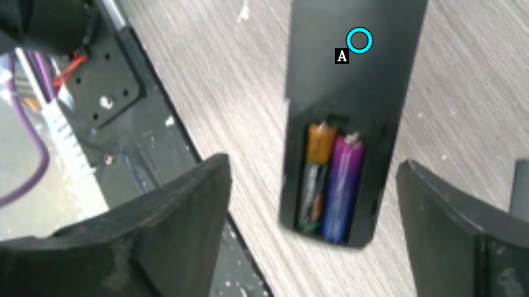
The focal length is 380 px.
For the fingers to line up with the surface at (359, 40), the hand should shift 1.4 cm right.
